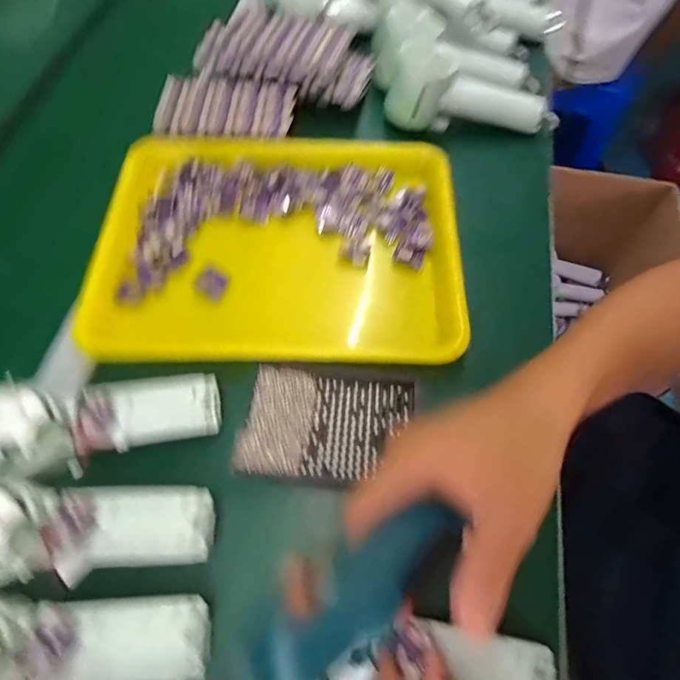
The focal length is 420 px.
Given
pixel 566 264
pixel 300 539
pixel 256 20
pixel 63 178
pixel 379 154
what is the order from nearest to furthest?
pixel 300 539, pixel 379 154, pixel 256 20, pixel 63 178, pixel 566 264

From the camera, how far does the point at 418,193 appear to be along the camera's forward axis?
1.456 feet

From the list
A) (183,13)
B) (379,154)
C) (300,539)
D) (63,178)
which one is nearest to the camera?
(300,539)

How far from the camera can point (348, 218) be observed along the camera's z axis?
1.395ft

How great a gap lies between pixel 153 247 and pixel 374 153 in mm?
244

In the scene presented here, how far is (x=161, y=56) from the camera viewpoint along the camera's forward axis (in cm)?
84.1

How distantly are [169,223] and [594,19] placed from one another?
934mm

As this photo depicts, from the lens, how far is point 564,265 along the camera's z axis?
1.04 metres

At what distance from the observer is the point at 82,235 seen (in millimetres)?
978

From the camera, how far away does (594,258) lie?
3.277 feet

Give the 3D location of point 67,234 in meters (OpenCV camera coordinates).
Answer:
(-0.624, -0.238, 0.959)

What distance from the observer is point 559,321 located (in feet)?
3.50

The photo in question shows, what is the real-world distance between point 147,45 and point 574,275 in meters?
1.05

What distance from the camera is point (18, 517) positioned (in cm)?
27.3

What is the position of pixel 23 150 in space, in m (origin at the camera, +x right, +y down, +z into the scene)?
(-0.654, -0.388, 0.874)

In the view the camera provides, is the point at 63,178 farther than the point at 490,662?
Yes

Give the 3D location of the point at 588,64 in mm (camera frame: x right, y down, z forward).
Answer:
(511, -564, 892)

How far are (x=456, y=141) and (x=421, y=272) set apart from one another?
19.9 centimetres

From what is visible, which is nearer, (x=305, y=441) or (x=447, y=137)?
(x=305, y=441)

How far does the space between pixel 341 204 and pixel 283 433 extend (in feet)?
0.80

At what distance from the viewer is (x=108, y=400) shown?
32.2cm

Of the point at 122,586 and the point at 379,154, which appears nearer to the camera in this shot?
the point at 122,586

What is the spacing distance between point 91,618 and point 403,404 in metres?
0.26
